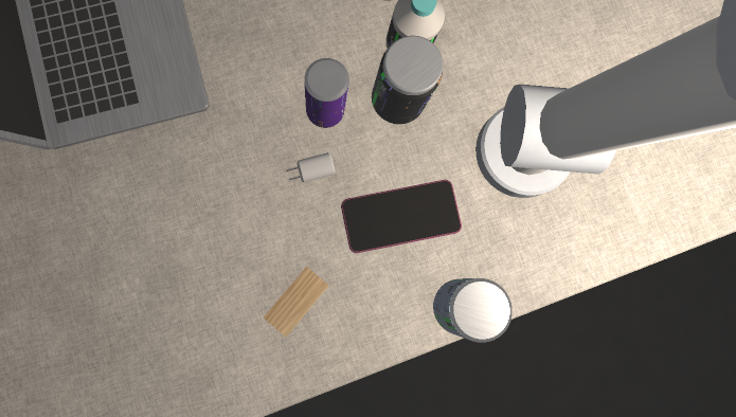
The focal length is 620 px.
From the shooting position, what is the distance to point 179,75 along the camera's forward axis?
836mm

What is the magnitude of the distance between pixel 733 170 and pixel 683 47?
558 millimetres

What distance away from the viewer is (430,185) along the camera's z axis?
85.0 centimetres

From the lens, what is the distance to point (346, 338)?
2.705 feet

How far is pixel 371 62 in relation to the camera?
0.87 m

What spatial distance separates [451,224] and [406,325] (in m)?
0.15

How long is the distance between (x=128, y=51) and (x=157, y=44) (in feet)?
0.13

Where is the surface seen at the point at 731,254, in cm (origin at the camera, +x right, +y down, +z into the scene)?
(97.0, 12.3, 171.9)

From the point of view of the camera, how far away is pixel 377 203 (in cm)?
84.1

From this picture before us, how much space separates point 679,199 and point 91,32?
0.84 meters

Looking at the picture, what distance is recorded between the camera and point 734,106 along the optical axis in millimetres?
394

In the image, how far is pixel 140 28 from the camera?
0.84 meters

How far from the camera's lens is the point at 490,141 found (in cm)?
83.7

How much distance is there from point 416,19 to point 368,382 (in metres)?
1.07

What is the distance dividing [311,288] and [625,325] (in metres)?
1.16

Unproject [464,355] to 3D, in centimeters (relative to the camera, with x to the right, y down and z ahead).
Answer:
(24.8, 37.8, 162.8)

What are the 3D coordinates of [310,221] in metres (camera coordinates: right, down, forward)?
(-0.077, 0.018, 0.839)

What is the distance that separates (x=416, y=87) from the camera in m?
0.73
